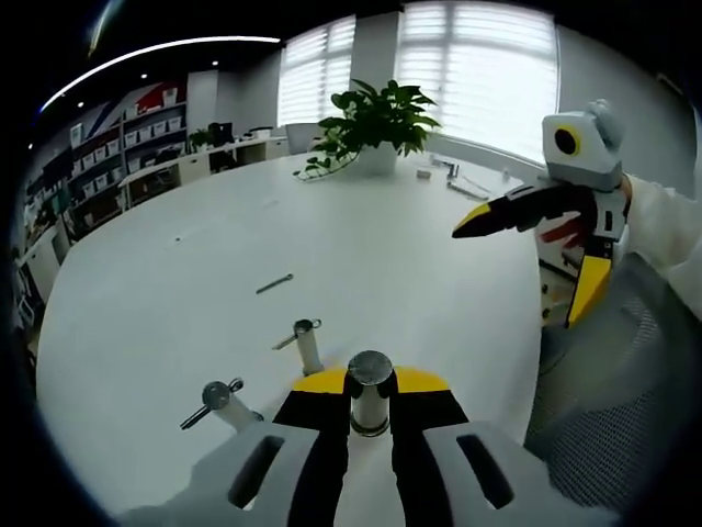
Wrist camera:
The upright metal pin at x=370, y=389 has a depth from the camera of 0.093 meters.
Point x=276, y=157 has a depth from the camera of 2.677 meters.
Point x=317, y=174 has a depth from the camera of 0.739 meters.
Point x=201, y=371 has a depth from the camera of 0.160 meters.
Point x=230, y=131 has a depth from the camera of 2.618 meters.
